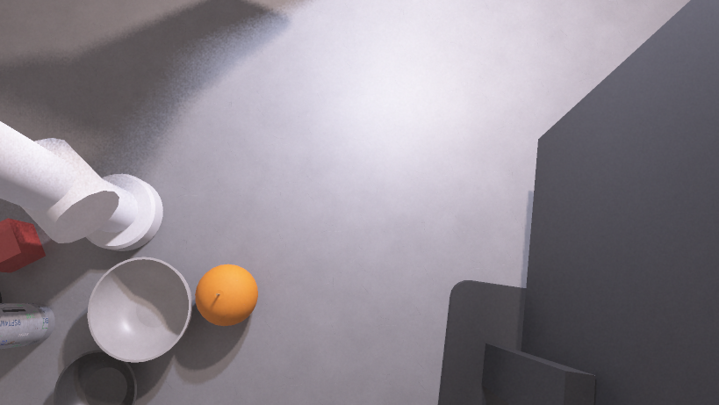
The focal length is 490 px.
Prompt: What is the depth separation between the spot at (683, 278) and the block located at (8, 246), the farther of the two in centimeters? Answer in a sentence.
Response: The block located at (8, 246) sits 34.5 cm further back.

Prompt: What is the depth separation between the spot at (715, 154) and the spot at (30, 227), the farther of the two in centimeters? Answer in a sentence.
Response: The spot at (30, 227) sits 40.6 cm further back.

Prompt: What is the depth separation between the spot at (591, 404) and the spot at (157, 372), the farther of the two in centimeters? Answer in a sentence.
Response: The spot at (157, 372) sits 27.5 cm further back.

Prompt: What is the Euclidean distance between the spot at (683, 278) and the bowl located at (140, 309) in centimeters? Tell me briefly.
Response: Somewhere around 64.7 cm.

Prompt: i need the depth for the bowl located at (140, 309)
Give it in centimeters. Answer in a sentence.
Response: That's 68.8 cm.

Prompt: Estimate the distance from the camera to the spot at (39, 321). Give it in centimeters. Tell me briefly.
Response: 65.6 cm from the camera.

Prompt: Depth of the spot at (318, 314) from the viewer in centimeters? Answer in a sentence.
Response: I'd say 68.9 cm.

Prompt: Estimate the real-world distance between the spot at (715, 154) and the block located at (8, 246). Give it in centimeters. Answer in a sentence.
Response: I'd say 78.2 cm.

